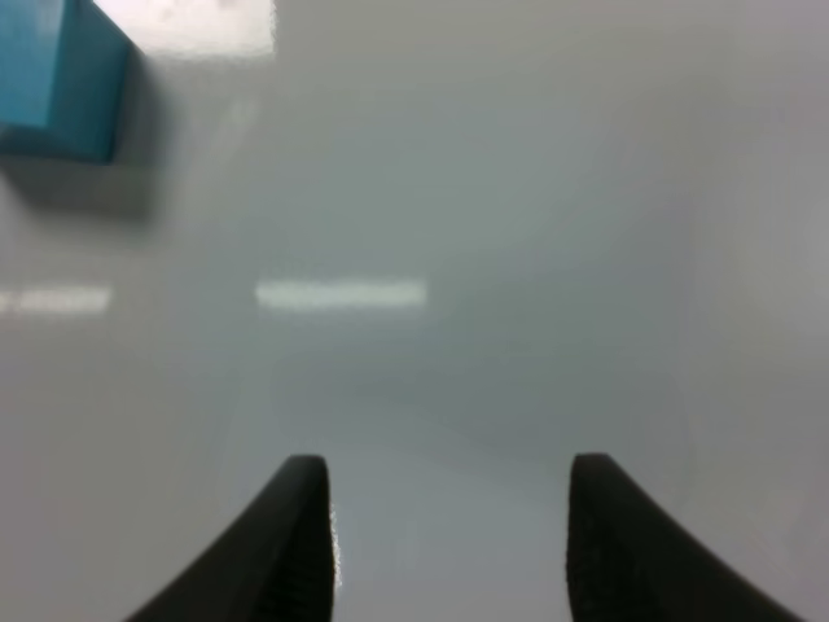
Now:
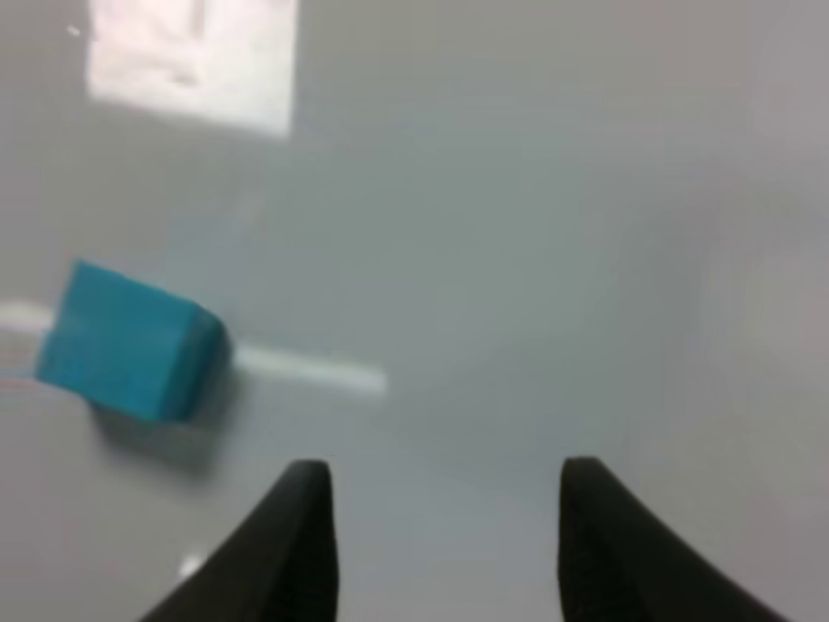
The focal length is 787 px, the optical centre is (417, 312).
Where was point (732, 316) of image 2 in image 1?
out of view
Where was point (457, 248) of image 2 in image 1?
out of view
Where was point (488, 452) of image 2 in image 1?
[454, 119]
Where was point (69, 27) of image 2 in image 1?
out of view
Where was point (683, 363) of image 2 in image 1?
out of view
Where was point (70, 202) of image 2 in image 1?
out of view
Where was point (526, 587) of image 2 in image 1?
[536, 260]
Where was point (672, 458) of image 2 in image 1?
[666, 71]
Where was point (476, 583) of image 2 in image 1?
[479, 269]
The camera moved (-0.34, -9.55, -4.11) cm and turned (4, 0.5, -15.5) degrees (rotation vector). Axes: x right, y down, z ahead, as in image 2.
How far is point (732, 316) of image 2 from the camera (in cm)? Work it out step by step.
Match in image 1: out of view, so can't triangulate
Depth by eye ≈ 31.6 cm
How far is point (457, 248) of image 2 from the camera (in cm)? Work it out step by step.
Match in image 1: out of view, so can't triangulate
Depth by eye ≈ 30.7 cm
